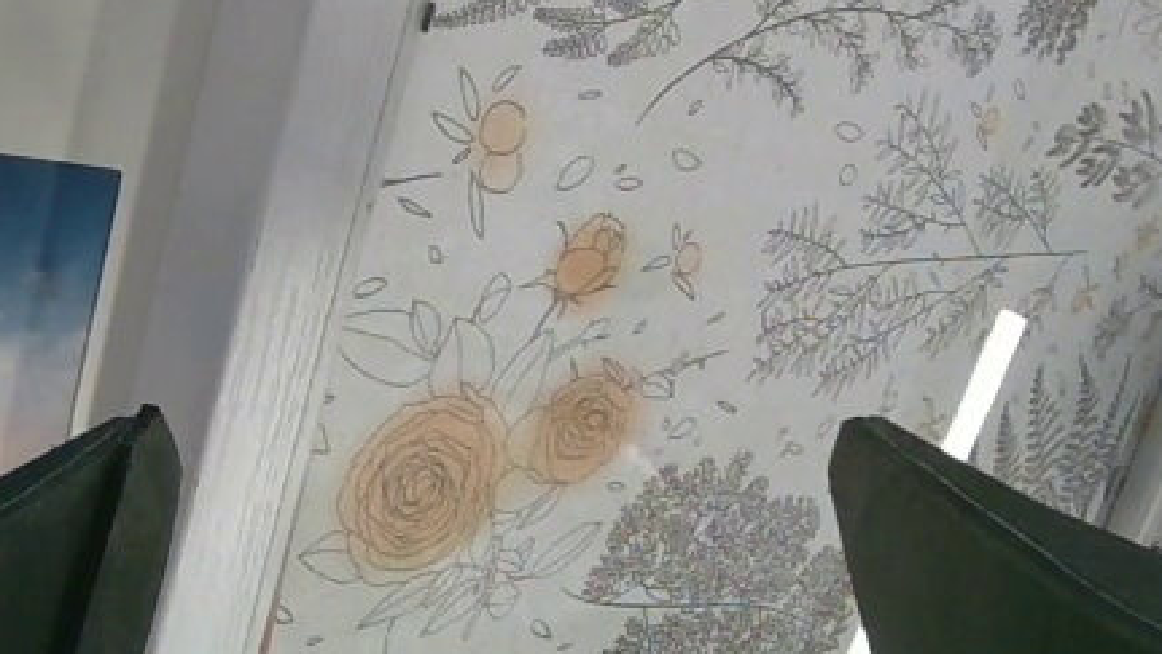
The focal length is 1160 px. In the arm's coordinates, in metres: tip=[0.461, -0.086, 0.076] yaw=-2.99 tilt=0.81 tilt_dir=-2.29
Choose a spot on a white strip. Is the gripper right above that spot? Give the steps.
White strip: pixel (1001, 351)
Where the gripper would land: (280, 291)
Offset right in the picture ≈ 0.248 m
Offset up in the picture ≈ -0.083 m
Picture right, in the arm's axes = (cos(yaw), sin(yaw)) = (cos(-2.99), sin(-2.99)) = (-0.989, -0.151)
Picture up, in the arm's axes = (-sin(yaw), cos(yaw)) = (0.151, -0.989)
Move = offset right × picture right + offset up × picture up = 0.248 × (-0.989, -0.151) + (-0.083) × (0.151, -0.989) = (-0.258, 0.045) m
Target = tip + move = (0.461, -0.086) + (-0.258, 0.045) = (0.203, -0.041) m
Length of the move = √((-0.258)² + 0.045²) = 0.262 m
Lined up (within 0.02 m)? 0.262 ≥ 0.02, so no
